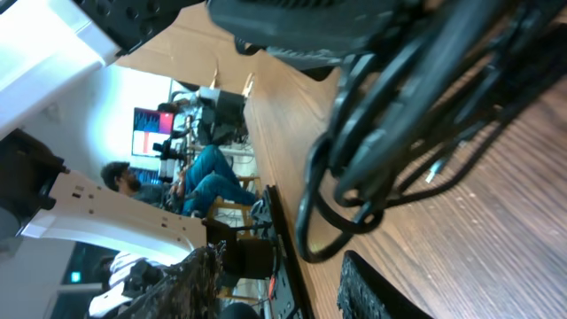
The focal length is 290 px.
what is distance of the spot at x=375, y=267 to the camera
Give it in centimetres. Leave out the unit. 30.6
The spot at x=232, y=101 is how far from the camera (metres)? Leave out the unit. 3.899
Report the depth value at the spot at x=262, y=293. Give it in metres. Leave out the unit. 0.510
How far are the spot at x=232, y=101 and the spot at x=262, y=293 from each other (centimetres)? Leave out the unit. 359.1
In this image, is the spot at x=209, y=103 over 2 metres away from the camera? Yes.
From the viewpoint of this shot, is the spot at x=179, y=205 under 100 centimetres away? No.
